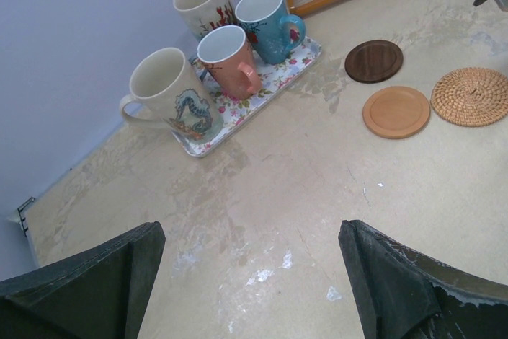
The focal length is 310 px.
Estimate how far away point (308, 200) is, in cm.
42.8
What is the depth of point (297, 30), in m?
0.486
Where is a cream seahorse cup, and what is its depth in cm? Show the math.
Pixel: (171, 94)
Edge pixels: (131, 78), (214, 104)
Span in the image = √((214 − 131)² + (104 − 78)²) = 87 px
Physical span ≈ 12.7 cm
Distance = focal length × physical span ÷ span in the image = 310 × 12.7 ÷ 87 = 45.3 cm
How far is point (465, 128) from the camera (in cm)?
40.3
